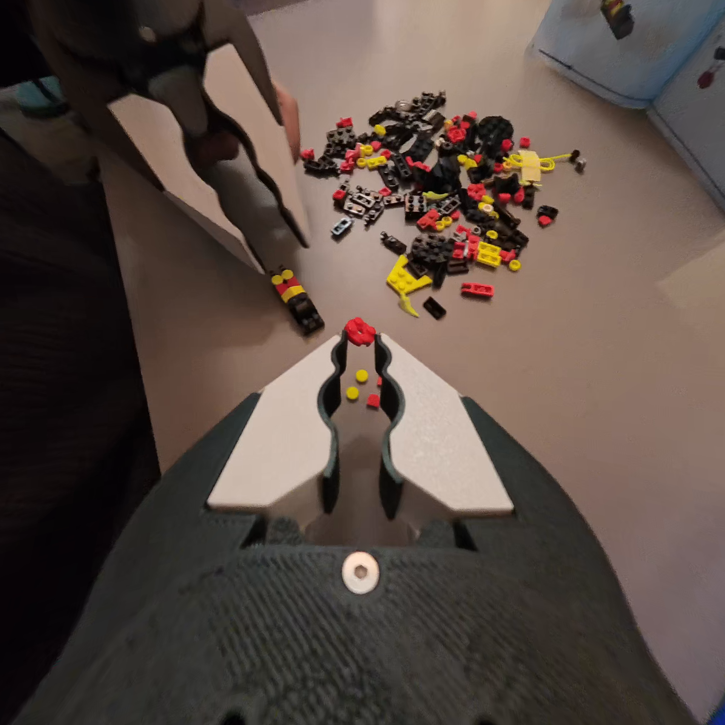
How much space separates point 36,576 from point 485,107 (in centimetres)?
46.5

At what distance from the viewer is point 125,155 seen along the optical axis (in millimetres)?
155

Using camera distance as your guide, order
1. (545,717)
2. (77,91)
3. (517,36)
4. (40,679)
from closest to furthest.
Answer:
(545,717)
(77,91)
(40,679)
(517,36)

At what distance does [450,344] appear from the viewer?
0.696 ft

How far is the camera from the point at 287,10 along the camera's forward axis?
32.9 cm

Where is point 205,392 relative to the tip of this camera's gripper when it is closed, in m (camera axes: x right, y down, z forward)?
(-0.104, 0.034, 0.048)

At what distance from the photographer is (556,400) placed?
0.200m

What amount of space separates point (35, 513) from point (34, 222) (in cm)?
15.4

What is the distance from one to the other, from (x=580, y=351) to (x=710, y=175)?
20.3 cm

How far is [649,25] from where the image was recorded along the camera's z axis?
0.247 meters

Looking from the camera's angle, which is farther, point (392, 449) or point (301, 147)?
point (301, 147)

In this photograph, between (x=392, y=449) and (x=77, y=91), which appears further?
(x=77, y=91)

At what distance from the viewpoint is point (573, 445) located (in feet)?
0.628

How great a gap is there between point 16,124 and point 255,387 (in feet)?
6.305

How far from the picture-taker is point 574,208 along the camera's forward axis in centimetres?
24.9

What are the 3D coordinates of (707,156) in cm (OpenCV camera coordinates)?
(28.4, -17.0, 25.0)

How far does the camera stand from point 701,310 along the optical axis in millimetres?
221

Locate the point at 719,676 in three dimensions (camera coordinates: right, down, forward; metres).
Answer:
(0.182, 0.160, 0.155)

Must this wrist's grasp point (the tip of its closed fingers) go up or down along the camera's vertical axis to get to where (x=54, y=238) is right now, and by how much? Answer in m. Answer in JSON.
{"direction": "up", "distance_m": 0.059}

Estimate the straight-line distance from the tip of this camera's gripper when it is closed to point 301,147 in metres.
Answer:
0.217

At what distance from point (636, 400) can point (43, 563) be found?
1.161 feet

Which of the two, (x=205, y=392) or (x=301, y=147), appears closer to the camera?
(x=205, y=392)

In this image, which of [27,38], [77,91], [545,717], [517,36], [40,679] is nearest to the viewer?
[545,717]

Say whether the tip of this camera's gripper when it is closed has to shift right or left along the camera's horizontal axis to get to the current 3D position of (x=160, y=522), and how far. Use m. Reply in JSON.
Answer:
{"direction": "left", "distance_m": 0.040}

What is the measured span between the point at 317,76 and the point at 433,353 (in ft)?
0.987

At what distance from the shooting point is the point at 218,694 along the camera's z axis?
0.038 m

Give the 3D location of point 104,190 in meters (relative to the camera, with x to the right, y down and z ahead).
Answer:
(-0.234, -0.155, 0.275)
